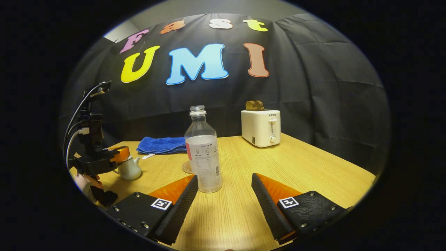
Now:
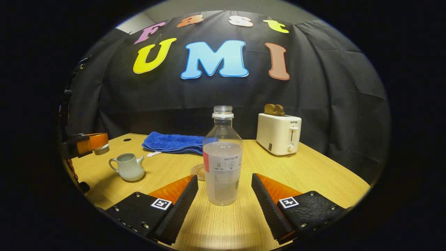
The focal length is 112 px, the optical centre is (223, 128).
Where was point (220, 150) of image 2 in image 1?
[197, 139]
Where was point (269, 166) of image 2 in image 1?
[254, 158]
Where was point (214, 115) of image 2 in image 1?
[190, 113]
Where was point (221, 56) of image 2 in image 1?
[202, 61]
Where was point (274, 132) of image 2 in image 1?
[255, 126]
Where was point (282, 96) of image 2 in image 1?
[263, 93]
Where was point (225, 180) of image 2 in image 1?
[206, 165]
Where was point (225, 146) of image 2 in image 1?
[201, 136]
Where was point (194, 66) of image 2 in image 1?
[177, 72]
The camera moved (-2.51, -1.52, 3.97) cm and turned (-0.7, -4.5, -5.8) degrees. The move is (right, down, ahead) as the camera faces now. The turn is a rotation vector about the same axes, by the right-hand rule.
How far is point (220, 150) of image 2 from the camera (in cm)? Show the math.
Match in image 1: (197, 139)
Lens distortion: small
Without the rotation = (197, 139) rotated by (0.7, 4.5, 5.8) degrees = (205, 135)
Shift in x = 205 - 220 = -15 px
Pixels from centre = 205 - 223 = -18 px
Depth = (focal length * move right - pixels from centre * move ahead) / shift = (112 * (-2.51) - (-18) * 3.97) / (-15) = (-281.12 - (-71.46)) / (-15) = -209.66 / (-15) = 14.0 cm
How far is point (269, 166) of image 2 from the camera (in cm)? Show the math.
Match in image 1: (254, 158)
Lens distortion: too large to triangulate
Depth by eye ≈ 29.9 cm
